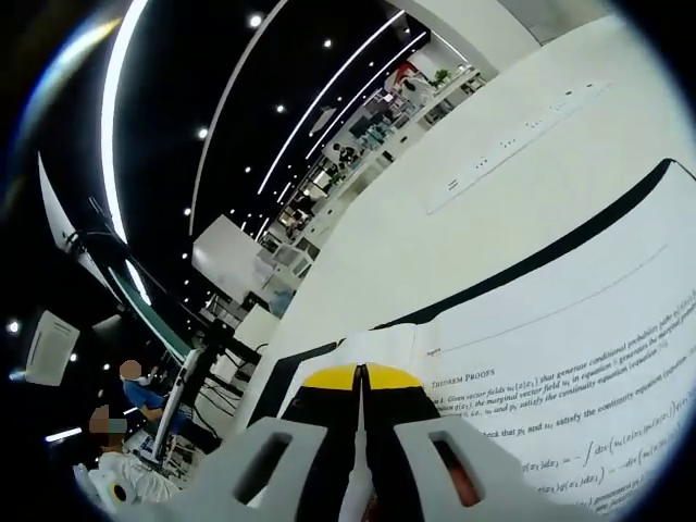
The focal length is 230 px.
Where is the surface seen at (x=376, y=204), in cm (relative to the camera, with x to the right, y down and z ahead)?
(4.5, -14.1, 51.4)

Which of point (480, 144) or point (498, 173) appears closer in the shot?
point (498, 173)

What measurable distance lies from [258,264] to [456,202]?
3862 millimetres

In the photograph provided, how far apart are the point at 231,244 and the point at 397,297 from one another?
466.4 centimetres

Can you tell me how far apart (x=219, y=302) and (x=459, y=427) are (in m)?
5.39

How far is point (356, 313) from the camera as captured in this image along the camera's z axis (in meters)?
0.23

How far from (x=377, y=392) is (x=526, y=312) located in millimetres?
70

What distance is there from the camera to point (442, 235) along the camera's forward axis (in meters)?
0.19

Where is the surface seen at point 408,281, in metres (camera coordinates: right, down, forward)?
(0.044, 0.013, 0.193)

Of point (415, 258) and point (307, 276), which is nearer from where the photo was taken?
point (415, 258)

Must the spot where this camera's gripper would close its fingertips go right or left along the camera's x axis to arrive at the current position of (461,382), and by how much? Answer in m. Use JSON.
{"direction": "right", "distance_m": 0.040}

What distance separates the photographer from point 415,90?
3145 mm

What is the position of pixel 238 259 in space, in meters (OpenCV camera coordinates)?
(-2.254, -0.135, 3.974)

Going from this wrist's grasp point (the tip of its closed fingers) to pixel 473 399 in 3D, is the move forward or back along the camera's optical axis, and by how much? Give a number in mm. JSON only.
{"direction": "back", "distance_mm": 55}

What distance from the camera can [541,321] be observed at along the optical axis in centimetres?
6.7

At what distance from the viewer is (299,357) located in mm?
279

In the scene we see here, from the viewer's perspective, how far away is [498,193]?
6.16 inches

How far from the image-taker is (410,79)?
3.06m

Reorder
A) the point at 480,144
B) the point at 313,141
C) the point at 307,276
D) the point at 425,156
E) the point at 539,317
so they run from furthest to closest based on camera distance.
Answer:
the point at 313,141
the point at 307,276
the point at 425,156
the point at 480,144
the point at 539,317

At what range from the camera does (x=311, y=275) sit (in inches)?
23.38

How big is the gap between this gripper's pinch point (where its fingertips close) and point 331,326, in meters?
0.14

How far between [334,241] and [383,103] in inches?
183.12

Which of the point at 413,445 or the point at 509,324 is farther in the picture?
the point at 509,324

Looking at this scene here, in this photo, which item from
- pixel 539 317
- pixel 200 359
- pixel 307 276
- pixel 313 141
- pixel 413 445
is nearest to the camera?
pixel 413 445

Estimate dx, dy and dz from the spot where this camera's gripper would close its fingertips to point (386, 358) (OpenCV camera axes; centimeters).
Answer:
(1.4, -0.4, 1.0)

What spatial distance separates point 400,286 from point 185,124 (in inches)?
127.83

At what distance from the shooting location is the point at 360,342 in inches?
7.01
